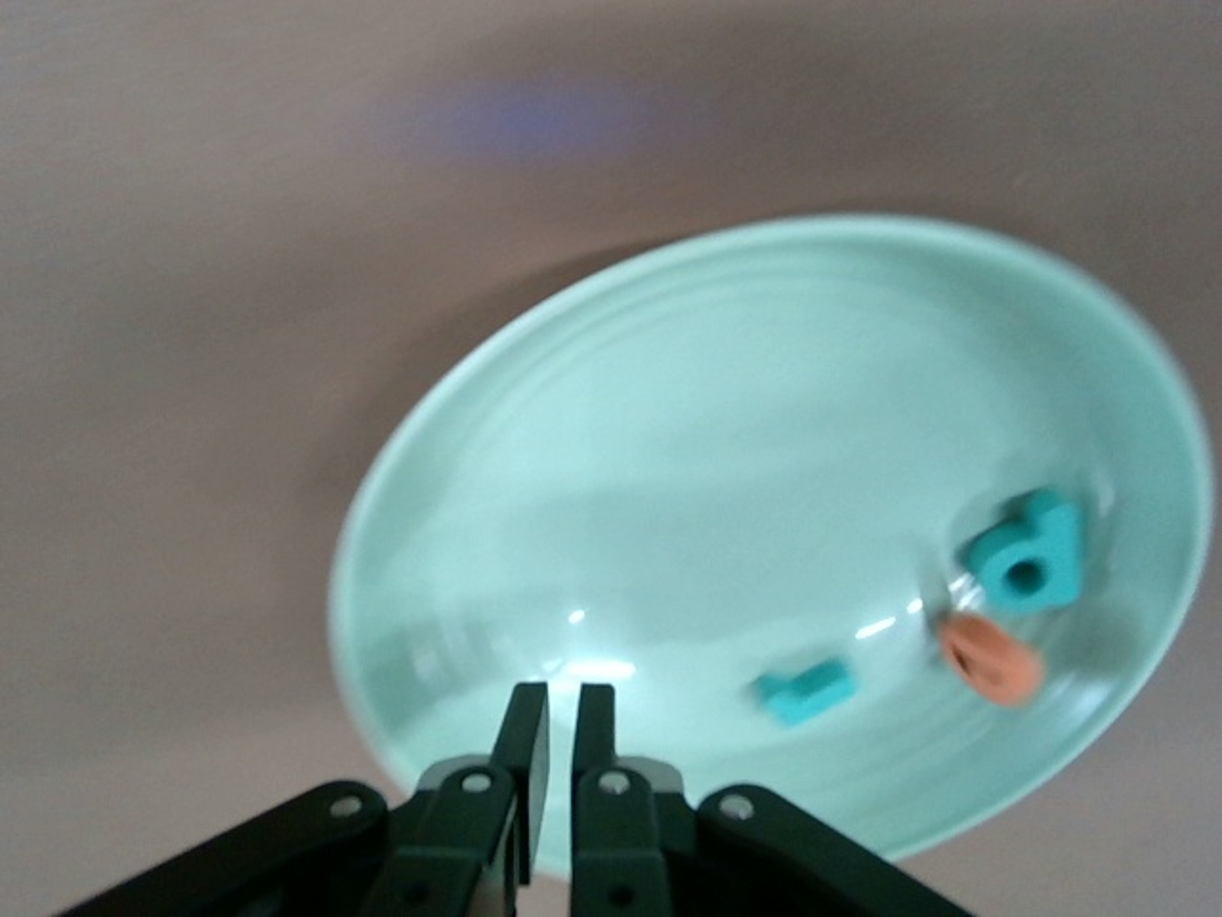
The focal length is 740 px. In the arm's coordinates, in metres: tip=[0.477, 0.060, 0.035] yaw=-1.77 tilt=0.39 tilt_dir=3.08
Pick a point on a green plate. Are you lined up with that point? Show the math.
Green plate: at (764, 442)
Spot straight below the gripper: (565, 628)
Error right in the image ≈ 0.048 m
Error up in the image ≈ 0.054 m
Image right, in the arm's axes = (cos(yaw), sin(yaw)) = (cos(-1.77), sin(-1.77)) = (-0.198, -0.980)
Image up, in the arm's axes = (-sin(yaw), cos(yaw)) = (0.980, -0.198)
Move = error right × image right + error up × image up = 0.048 × (-0.198, -0.980) + 0.054 × (0.980, -0.198) = (0.043, -0.058) m
Goal = tip + move = (0.477, 0.060) + (0.043, -0.058) = (0.520, 0.002) m
Length of the move = √(0.043² + (-0.058)²) = 0.072 m
Lined up (within 0.02 m)? 0.072 ≥ 0.02, so no
